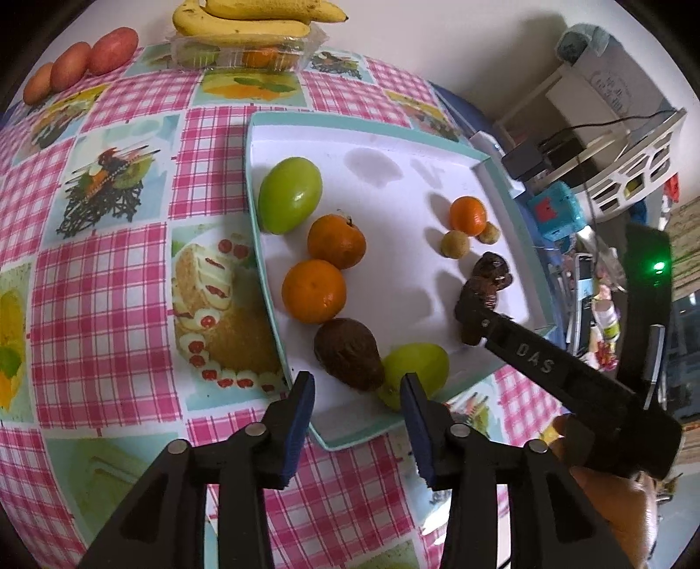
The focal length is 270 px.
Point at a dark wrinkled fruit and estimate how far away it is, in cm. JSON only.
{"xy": [348, 352], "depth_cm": 13.7}
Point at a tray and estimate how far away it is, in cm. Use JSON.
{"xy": [393, 144], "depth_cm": 23.0}
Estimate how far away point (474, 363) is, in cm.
21.1
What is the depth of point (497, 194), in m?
0.283
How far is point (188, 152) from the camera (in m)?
0.154
